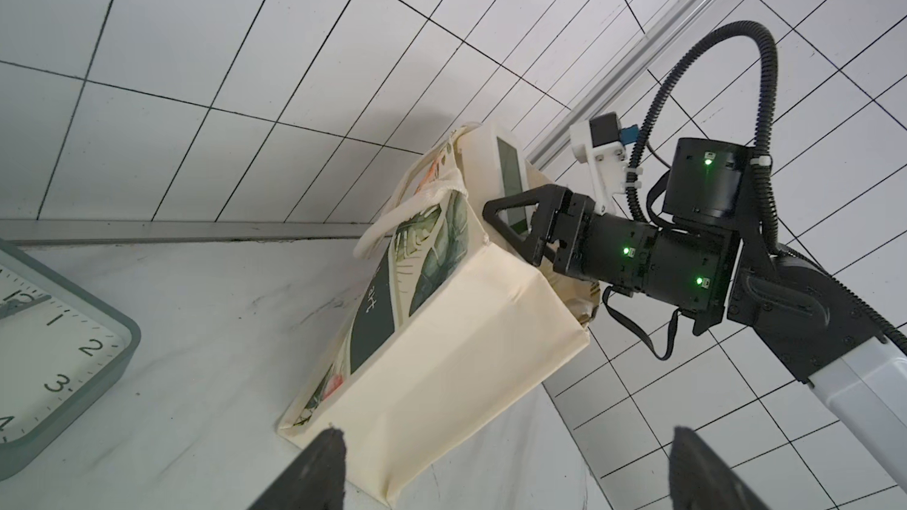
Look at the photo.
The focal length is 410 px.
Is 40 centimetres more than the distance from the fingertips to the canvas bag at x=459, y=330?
yep
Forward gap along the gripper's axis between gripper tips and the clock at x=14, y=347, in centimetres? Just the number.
13.0
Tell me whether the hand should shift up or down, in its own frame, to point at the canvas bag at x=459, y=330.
down
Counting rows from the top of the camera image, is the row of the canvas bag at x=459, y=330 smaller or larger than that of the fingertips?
smaller
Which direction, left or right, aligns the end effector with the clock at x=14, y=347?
left
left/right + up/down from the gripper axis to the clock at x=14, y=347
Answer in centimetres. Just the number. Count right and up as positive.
-30.1, -9.6
